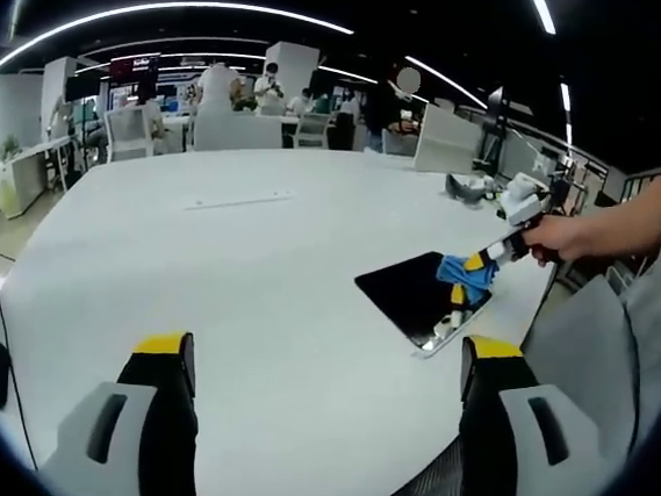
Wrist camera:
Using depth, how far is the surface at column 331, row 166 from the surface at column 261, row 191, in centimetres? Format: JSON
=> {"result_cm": 46.6}
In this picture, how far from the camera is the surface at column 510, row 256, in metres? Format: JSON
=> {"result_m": 0.334}
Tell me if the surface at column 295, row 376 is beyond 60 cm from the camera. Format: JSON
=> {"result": false}
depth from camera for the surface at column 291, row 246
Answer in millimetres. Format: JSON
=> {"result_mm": 454}
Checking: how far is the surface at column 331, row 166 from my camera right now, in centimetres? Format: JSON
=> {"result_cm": 105.1}
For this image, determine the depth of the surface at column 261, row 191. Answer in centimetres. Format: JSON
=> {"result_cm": 68.1}
